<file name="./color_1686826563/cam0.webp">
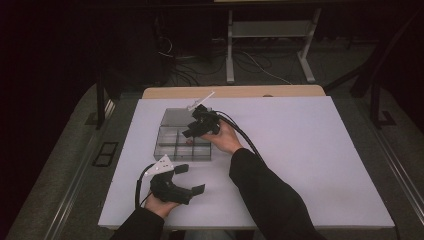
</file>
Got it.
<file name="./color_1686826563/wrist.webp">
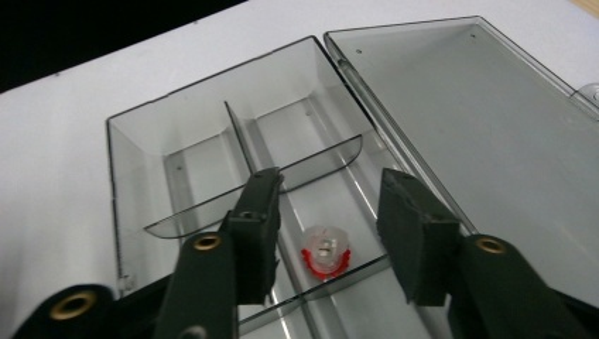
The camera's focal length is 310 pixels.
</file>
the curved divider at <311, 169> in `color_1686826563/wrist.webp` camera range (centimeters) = 16.7
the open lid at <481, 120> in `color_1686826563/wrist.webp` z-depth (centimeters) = 17.8
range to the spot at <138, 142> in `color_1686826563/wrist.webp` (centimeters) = 18.2
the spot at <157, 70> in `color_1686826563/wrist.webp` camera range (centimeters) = 25.0
